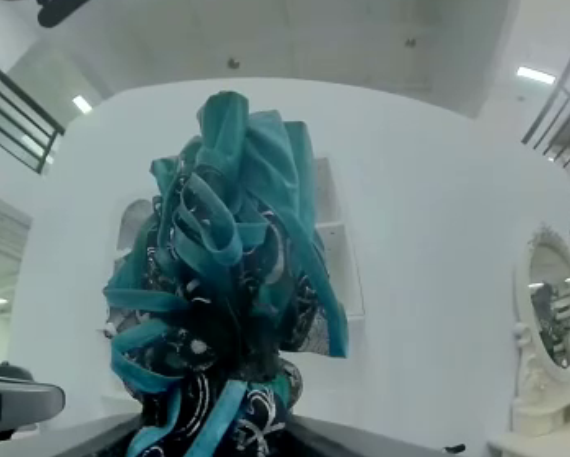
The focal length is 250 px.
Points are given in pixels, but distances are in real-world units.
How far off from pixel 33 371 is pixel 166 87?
252.0 centimetres

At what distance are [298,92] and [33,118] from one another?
110.13 inches

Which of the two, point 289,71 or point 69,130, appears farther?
point 289,71

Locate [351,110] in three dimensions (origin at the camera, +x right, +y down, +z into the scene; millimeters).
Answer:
(418, -717, 1550)

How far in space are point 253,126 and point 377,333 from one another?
97.5 centimetres

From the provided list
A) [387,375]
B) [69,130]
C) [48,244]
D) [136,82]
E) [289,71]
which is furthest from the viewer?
[289,71]

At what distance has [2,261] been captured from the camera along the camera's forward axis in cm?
186.3

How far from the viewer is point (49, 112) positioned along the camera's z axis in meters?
2.128

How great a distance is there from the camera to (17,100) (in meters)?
1.685

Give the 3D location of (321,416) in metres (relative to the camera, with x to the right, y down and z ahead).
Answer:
(0.179, 0.686, 0.783)

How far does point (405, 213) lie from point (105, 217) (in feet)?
5.456

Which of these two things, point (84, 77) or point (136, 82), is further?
point (136, 82)

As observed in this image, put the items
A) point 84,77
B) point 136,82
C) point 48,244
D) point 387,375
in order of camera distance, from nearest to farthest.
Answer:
1. point 387,375
2. point 48,244
3. point 84,77
4. point 136,82

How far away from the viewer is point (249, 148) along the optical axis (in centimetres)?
10.4

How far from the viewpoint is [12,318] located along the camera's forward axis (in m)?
1.037

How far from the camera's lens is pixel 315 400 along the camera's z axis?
2.683ft

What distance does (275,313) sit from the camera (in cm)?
9.2

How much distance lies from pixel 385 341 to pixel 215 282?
3.225ft

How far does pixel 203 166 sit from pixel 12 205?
256.3 cm

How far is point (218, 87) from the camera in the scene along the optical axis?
6.097ft

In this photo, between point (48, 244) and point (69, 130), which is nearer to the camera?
point (48, 244)

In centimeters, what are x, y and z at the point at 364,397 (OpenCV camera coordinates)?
(32.2, 58.1, 78.1)

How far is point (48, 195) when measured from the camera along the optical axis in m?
1.605
